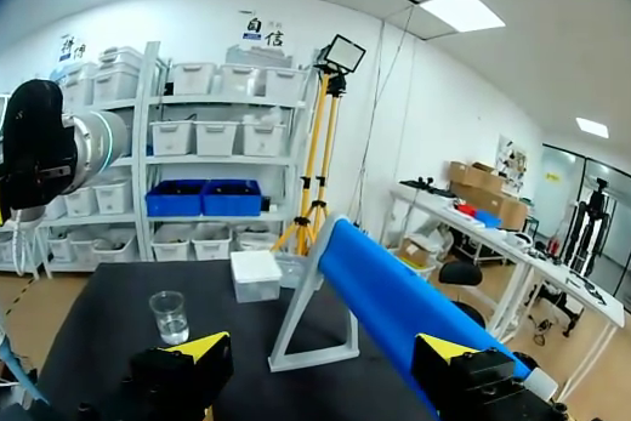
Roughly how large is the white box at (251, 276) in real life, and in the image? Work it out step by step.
Physical size ≈ 10.6 cm
Endpoints: (233, 278), (280, 273)
Size in pixels = sqrt((280 - 233)^2 + (278 - 273)^2) = 47 px
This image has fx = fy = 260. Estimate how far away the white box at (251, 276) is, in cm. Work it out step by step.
Distance = focal length * physical size / size in pixels = 260 * 10.6 / 47 = 58.6 cm
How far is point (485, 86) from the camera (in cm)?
263.7
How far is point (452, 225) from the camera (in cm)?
174.7
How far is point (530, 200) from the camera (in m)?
4.034
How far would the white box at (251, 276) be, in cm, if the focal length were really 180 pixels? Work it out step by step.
Distance = focal length * physical size / size in pixels = 180 * 10.6 / 47 = 40.6 cm
